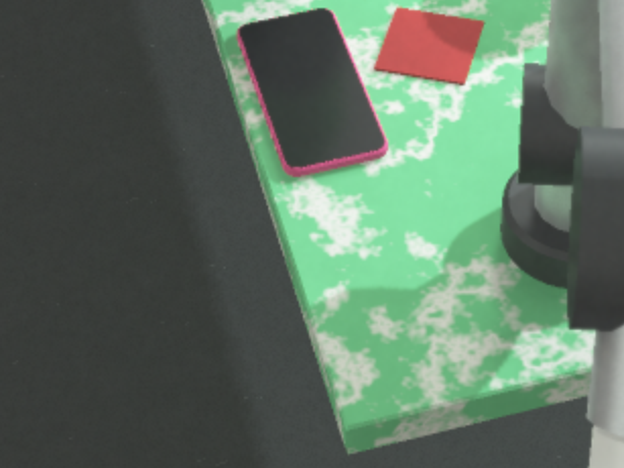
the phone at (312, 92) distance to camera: 118.1 cm
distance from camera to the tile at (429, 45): 121.5 cm
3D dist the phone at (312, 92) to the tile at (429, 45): 9.8 cm
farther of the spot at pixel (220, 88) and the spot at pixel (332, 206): The spot at pixel (220, 88)
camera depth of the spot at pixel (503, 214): 107.4 cm
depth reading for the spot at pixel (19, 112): 218.2 cm
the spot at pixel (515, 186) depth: 108.0 cm
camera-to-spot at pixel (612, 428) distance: 59.2 cm
